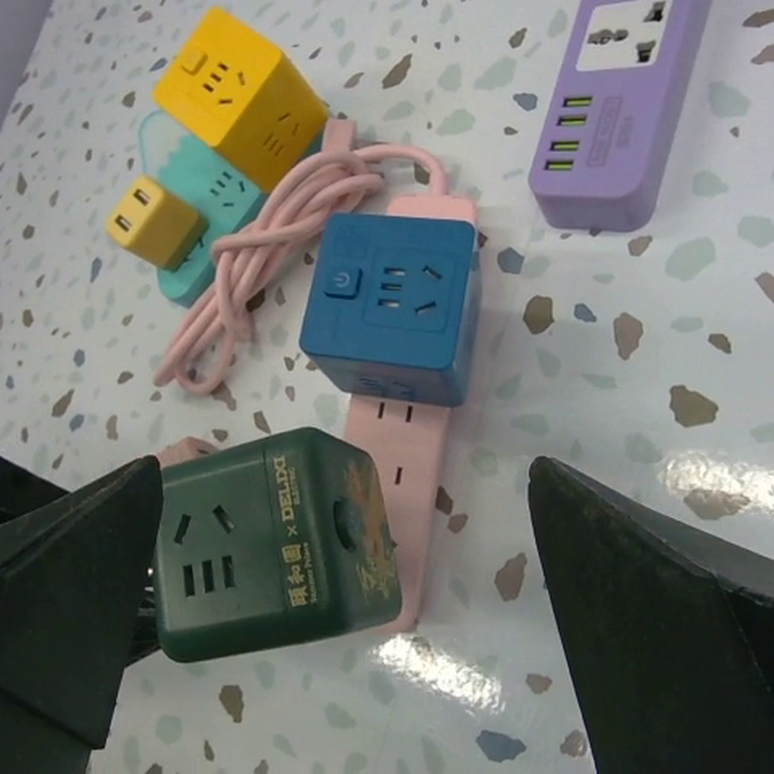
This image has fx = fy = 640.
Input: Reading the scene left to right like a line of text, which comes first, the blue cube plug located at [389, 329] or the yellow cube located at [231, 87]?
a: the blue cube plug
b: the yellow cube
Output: b
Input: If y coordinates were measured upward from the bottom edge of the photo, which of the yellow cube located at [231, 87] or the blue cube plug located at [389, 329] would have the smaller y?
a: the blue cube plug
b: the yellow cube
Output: a
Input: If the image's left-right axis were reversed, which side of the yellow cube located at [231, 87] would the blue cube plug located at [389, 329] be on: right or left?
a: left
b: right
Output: a
